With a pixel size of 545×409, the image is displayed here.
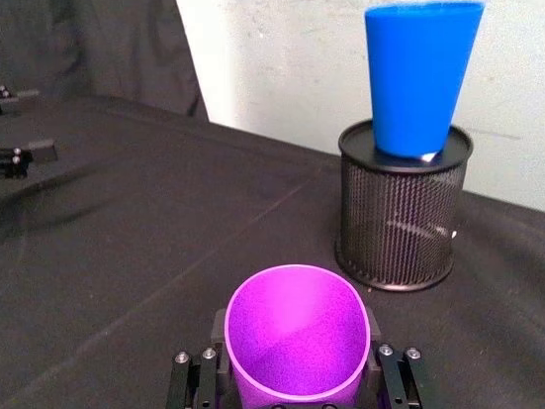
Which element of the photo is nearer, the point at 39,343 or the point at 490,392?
the point at 490,392

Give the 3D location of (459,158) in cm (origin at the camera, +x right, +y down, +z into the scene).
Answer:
(11.0, -2.7, 23.1)

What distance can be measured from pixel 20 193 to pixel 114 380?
31.6 centimetres

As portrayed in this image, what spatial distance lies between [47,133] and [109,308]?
454mm

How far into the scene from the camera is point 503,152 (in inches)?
23.29

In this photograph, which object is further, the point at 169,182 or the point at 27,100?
the point at 169,182

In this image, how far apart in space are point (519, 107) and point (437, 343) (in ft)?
1.497

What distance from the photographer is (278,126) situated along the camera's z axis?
0.906 m

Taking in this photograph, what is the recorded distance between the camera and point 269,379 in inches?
6.80

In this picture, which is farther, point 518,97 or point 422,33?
point 518,97

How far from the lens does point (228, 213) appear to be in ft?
1.247

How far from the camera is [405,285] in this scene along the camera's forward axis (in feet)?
0.896

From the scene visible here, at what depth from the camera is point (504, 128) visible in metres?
0.575

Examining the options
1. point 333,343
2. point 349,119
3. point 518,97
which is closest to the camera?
point 333,343

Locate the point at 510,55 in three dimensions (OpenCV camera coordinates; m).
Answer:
(0.324, -0.202, 0.528)

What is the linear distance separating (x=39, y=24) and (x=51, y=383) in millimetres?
701

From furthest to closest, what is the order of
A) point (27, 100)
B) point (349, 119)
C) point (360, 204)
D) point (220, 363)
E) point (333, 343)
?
1. point (349, 119)
2. point (27, 100)
3. point (360, 204)
4. point (333, 343)
5. point (220, 363)

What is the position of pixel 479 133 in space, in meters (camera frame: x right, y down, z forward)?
(0.320, -0.111, 0.604)

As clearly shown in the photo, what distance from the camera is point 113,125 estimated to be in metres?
0.624

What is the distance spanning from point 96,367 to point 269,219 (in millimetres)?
186

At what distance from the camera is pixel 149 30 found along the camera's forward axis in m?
0.805

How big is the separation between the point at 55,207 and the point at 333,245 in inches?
11.82

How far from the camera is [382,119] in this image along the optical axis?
237mm
